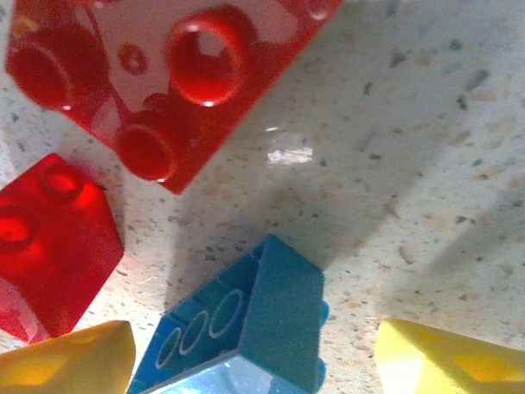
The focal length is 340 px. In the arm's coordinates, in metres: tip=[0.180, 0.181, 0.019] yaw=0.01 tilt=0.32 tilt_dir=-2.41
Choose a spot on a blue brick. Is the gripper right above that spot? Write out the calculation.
Blue brick: at (265, 312)
Where the gripper would land: (254, 337)
Offset right in the image ≈ 0.005 m
Offset up in the image ≈ 0.026 m
Image right, in the arm's axes = (cos(yaw), sin(yaw)) = (cos(0.01), sin(0.01)) = (1.000, 0.010)
Image up, in the arm's axes = (-sin(yaw), cos(yaw)) = (-0.010, 1.000)
Move = offset right × image right + offset up × image up = 0.005 × (1.000, 0.010) + 0.026 × (-0.010, 1.000) = (0.005, 0.026) m
Target = tip + move = (0.180, 0.181) + (0.005, 0.026) = (0.185, 0.207) m
Length of the move = √(0.005² + 0.026²) = 0.026 m
Lined up (within 0.02 m)? 0.026 ≥ 0.02, so no
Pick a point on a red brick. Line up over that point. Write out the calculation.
Red brick: at (41, 242)
Where the gripper would land: (254, 337)
Offset right in the image ≈ -0.045 m
Offset up in the image ≈ 0.035 m
Image right, in the arm's axes = (cos(yaw), sin(yaw)) = (cos(0.01), sin(0.01)) = (1.000, 0.010)
Image up, in the arm's axes = (-sin(yaw), cos(yaw)) = (-0.010, 1.000)
Move = offset right × image right + offset up × image up = -0.045 × (1.000, 0.010) + 0.035 × (-0.010, 1.000) = (-0.045, 0.035) m
Target = tip + move = (0.180, 0.181) + (-0.045, 0.035) = (0.135, 0.216) m
Length of the move = √((-0.045)² + 0.035²) = 0.057 m
Lined up already (within 0.02 m)? 0.057 ≥ 0.02, so no
